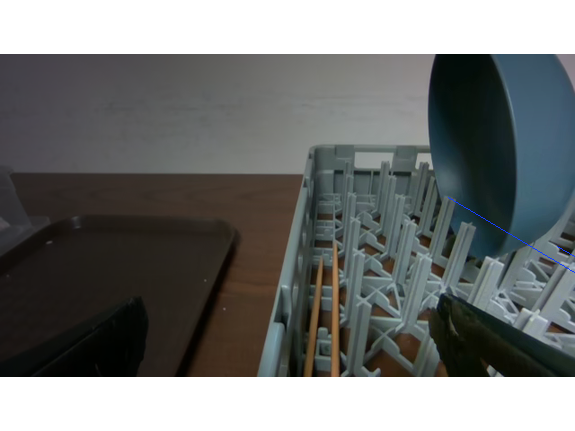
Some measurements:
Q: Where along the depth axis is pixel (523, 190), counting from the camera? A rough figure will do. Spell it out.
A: eighteen centimetres
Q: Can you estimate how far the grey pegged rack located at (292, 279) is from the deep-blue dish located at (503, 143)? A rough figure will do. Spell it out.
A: twenty-four centimetres
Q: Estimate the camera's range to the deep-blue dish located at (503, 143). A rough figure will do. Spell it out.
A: twenty-seven centimetres
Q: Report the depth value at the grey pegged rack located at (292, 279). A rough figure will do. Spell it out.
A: twenty-one centimetres
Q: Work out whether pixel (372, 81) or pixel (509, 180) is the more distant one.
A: pixel (372, 81)
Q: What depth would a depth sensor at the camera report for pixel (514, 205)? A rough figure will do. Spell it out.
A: nineteen centimetres
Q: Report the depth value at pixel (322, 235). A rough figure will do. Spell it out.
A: forty centimetres
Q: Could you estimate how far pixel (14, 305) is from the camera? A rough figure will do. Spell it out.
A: thirty-three centimetres
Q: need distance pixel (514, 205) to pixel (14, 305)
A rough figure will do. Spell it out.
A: forty-eight centimetres
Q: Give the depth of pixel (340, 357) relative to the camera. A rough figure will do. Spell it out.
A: twenty-five centimetres
